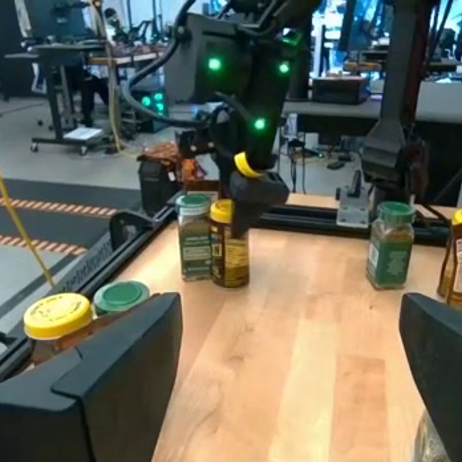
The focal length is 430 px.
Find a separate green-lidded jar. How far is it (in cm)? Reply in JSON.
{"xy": [390, 240], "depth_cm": 52.5}
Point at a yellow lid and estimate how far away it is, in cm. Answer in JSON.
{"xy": [57, 316], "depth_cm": 32.4}
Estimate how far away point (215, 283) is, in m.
0.568
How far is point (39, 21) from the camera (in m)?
3.792
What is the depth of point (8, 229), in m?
2.614
